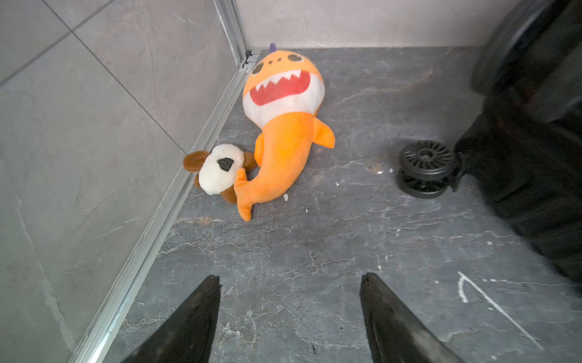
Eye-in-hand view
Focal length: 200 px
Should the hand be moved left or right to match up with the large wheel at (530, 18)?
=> Right
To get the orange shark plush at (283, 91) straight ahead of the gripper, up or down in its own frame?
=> Up
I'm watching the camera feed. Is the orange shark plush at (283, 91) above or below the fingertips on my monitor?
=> Above
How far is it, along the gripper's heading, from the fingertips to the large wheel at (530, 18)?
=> 4.5 inches
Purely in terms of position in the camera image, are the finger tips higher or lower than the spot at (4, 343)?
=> Higher
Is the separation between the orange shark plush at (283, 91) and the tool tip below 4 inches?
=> No
